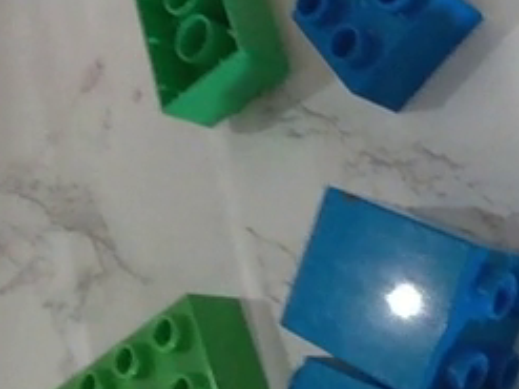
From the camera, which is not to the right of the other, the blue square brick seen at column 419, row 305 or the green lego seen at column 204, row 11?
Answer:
the green lego
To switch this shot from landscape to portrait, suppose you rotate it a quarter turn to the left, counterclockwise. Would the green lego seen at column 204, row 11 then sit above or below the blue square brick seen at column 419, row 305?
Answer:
below
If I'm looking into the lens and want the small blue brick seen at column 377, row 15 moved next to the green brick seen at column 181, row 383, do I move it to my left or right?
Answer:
right
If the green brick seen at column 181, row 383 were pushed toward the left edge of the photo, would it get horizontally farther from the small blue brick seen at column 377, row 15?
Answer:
yes
